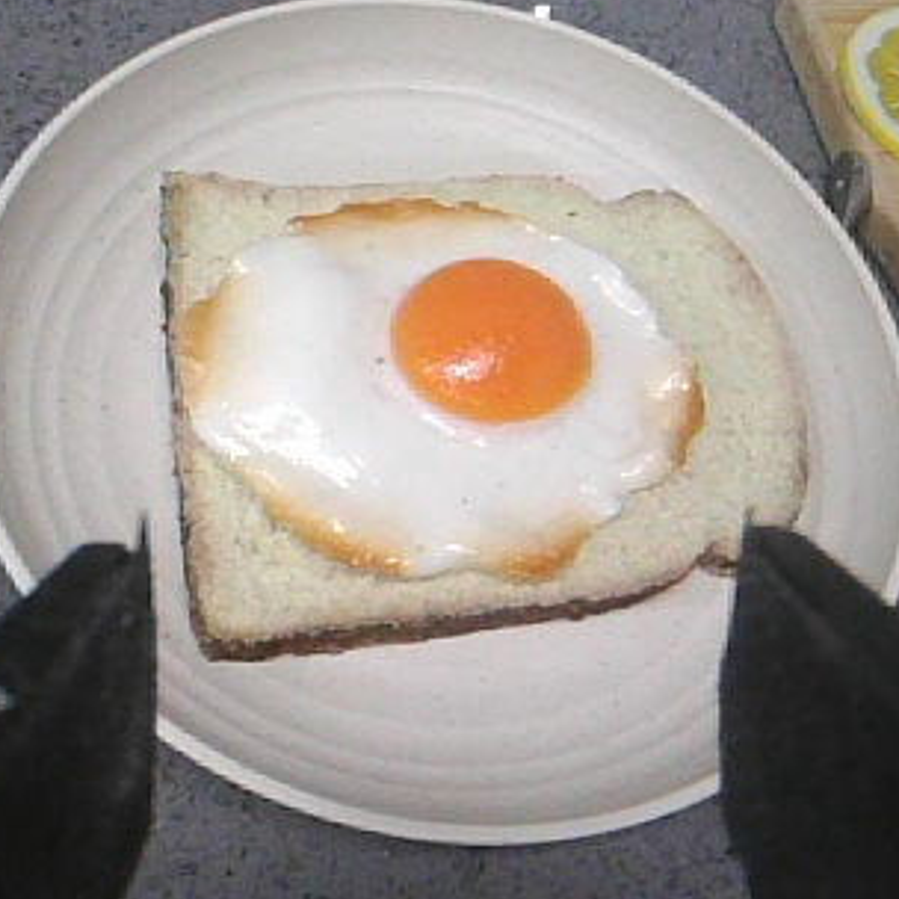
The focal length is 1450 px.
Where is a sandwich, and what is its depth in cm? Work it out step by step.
Position in the image: (477, 403)
Edge pixels: (171, 418), (797, 374)
Size in pixels = √((797 - 171)² + (418 - 374)²) = 628 px
Real size ≈ 13.5 cm
Depth = focal length × real size / size in pixels = 1450 × 13.5 / 628 = 31.2 cm
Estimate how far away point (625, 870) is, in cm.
27.0
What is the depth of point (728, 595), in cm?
30.1
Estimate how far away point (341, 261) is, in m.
0.305
